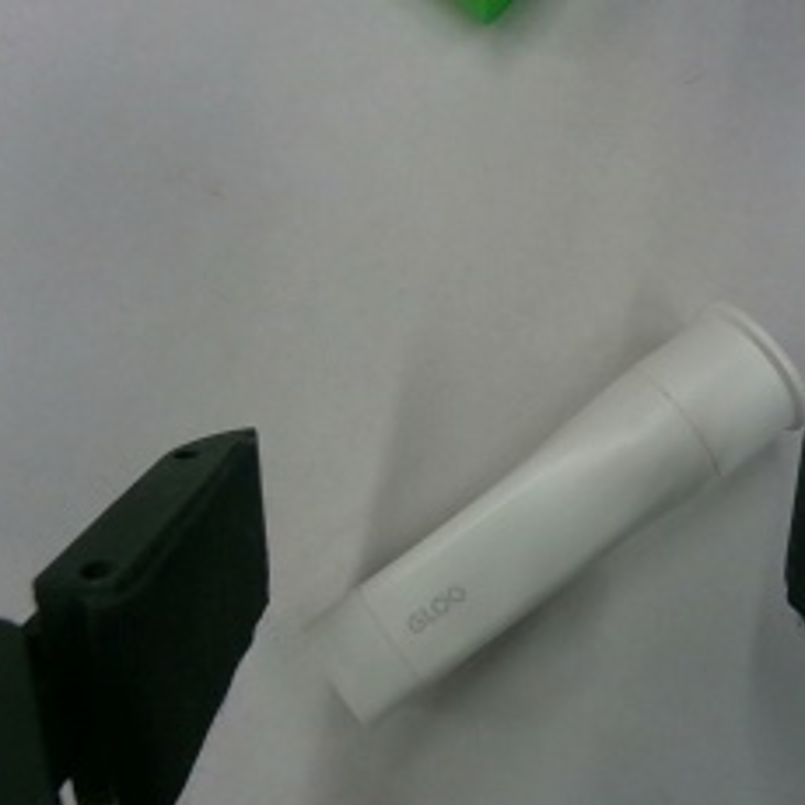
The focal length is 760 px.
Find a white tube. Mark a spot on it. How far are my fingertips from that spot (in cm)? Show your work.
Where the fingertips would meet: pixel (537, 464), depth ≈ 11.2 cm
White tube: pixel (708, 397), depth ≈ 12.6 cm
Ahead = object depth - fingertip depth = 12.6 - 11.2 = 1.4 cm
Right of the fingertips ≈ 3.0 cm
Down from the fingertips ≈ -1.0 cm
Total distance = √(ahead² + right² + down²) = √(1.4² + 3.0² + (-1.0)²) = 3.5 cm
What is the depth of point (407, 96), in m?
0.151
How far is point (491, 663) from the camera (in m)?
0.136
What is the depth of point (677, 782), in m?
0.132
